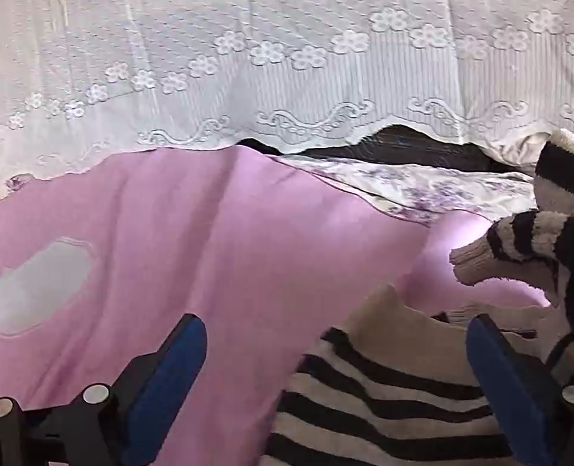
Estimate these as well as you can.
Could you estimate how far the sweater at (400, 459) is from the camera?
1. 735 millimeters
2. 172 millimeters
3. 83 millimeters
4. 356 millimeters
2
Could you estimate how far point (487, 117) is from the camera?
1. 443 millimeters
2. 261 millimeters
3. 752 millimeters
1
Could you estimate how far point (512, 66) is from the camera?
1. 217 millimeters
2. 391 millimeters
2
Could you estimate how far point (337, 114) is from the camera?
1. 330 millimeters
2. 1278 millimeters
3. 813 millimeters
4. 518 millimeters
4
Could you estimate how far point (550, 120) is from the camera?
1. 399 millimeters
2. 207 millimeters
1
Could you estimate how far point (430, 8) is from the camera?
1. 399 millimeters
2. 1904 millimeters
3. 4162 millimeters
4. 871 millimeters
1
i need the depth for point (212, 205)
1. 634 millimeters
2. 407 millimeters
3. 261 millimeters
2
